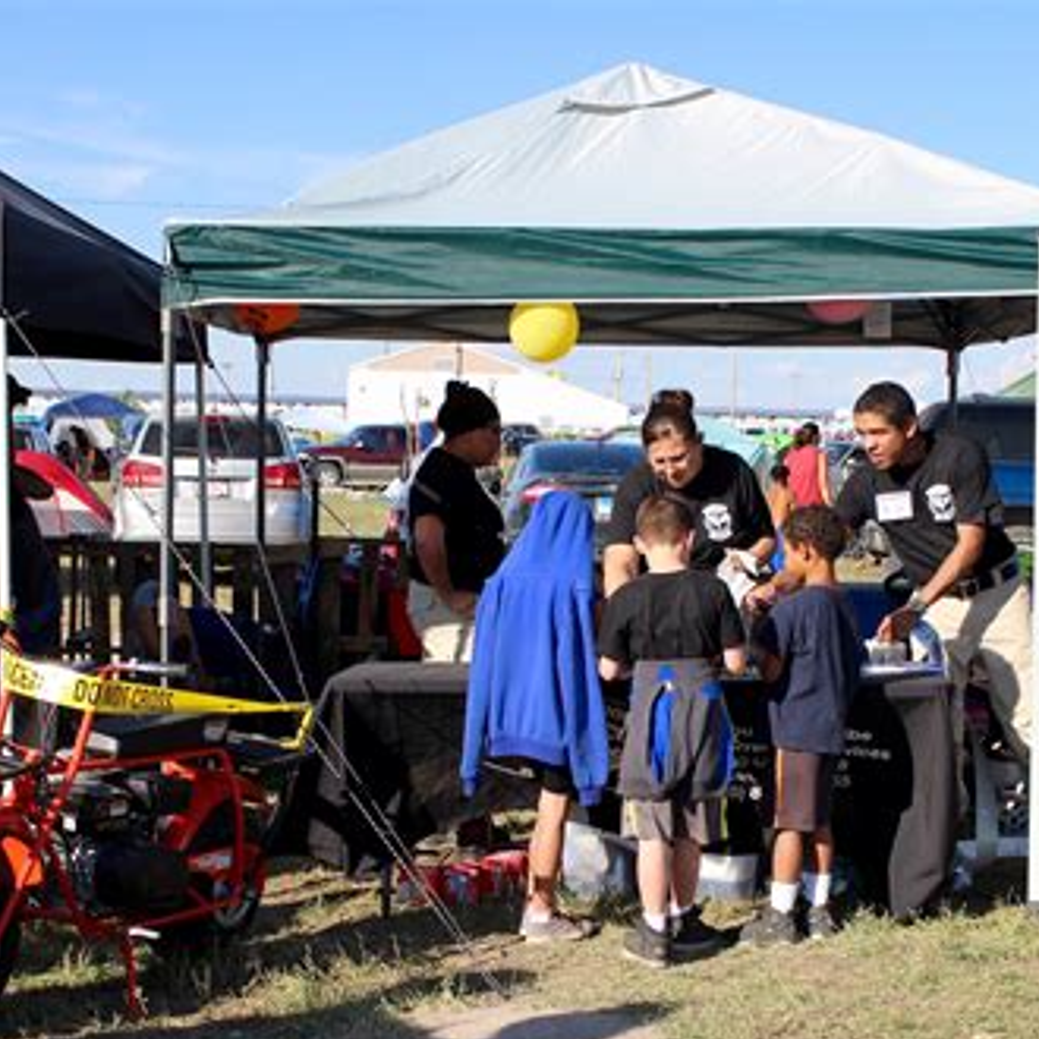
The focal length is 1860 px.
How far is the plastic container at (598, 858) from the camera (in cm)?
630.5
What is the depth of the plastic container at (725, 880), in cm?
624.6
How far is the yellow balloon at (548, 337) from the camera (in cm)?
697.3
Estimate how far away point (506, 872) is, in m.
6.359
